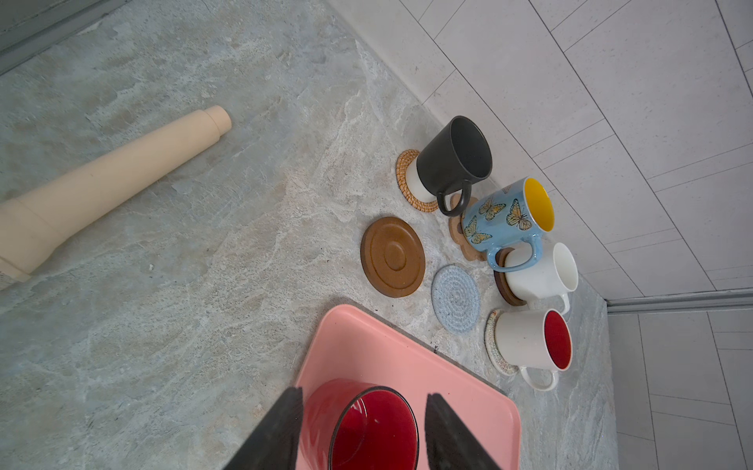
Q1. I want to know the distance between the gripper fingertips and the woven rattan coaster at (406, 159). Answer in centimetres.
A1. approx. 41 centimetres

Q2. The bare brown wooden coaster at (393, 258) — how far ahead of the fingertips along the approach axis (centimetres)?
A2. approx. 27 centimetres

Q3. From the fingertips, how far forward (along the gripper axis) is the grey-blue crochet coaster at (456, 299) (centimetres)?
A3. approx. 28 centimetres

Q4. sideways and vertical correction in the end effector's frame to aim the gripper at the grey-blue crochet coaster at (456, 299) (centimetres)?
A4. 15 centimetres to the right and 17 centimetres down

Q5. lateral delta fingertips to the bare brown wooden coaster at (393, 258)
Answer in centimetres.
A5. 5 centimetres to the right

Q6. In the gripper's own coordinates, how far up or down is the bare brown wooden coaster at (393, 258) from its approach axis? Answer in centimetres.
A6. 9 centimetres down

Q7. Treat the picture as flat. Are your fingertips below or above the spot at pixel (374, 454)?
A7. above

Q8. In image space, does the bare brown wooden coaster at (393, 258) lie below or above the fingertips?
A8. above

